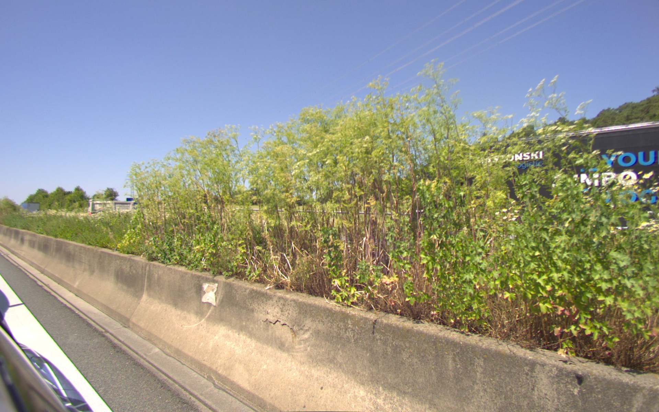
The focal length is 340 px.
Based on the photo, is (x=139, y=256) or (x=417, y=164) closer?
(x=417, y=164)

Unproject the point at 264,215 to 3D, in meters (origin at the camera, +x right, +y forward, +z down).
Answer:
(-0.61, 3.50, 0.10)

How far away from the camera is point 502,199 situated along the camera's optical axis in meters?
2.29

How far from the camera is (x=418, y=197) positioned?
3.21m

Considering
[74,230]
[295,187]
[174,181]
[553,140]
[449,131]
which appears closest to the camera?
[553,140]

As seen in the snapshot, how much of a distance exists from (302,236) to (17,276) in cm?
823

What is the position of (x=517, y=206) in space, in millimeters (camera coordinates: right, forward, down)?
(1212, 2151, 12)

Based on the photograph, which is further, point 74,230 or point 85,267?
point 74,230

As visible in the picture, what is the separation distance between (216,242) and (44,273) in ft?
24.0

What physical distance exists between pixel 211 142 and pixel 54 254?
668 centimetres

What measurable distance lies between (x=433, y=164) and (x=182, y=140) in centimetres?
321

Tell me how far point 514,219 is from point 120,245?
208 inches

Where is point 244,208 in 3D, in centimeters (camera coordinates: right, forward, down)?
(-83, 356, 3)

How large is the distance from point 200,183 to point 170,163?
4.08 feet

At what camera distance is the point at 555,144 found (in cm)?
223

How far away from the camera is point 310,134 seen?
13.1 feet

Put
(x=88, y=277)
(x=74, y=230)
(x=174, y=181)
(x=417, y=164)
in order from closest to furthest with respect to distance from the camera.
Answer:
(x=417, y=164) → (x=174, y=181) → (x=88, y=277) → (x=74, y=230)

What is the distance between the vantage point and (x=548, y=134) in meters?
2.22

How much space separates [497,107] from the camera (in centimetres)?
223

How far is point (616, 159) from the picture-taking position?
73.9 inches

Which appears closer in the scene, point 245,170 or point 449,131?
point 449,131

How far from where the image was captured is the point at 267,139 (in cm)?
425

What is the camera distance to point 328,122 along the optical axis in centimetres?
389
